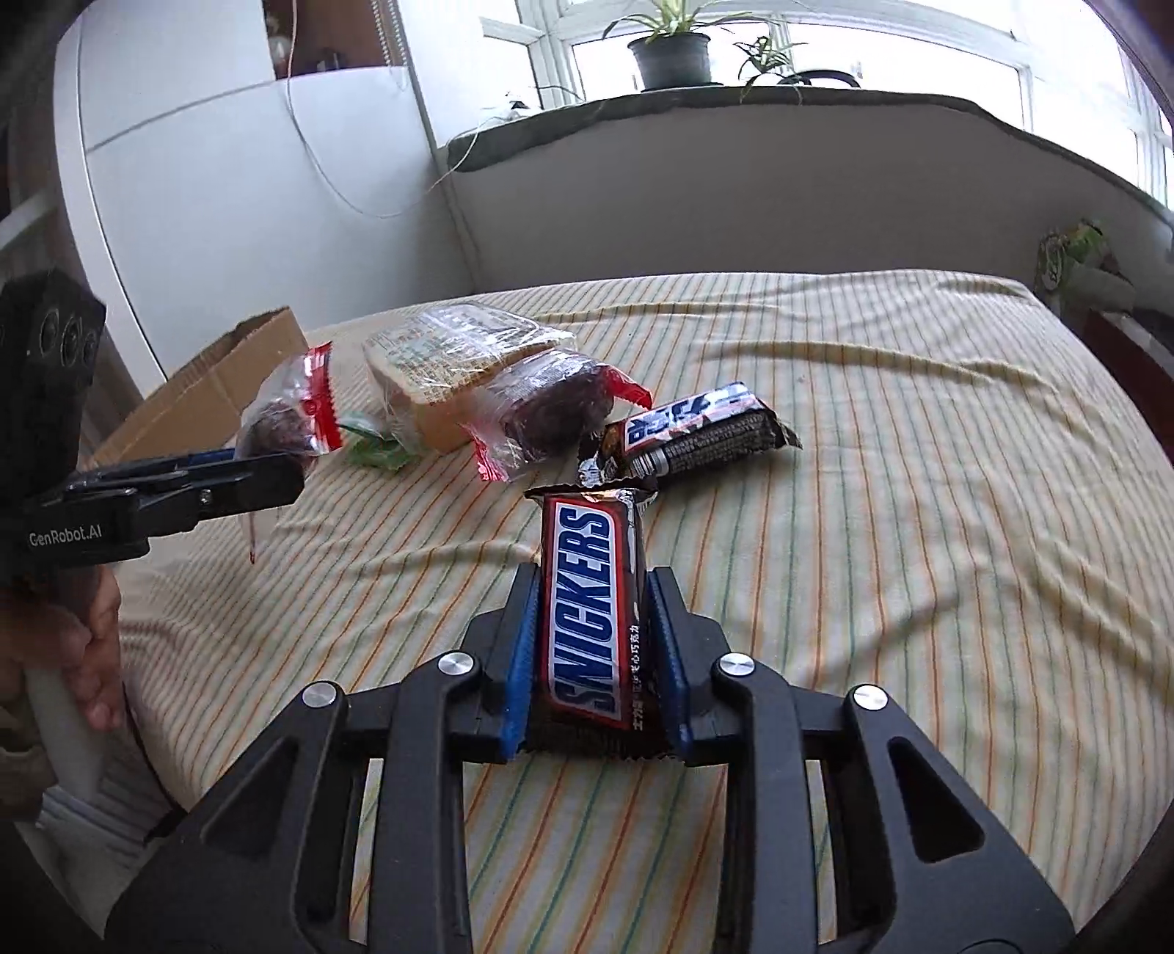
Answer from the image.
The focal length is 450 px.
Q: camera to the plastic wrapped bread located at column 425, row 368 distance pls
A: approximately 20.7 centimetres
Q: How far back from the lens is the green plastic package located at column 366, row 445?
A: approximately 22.2 centimetres
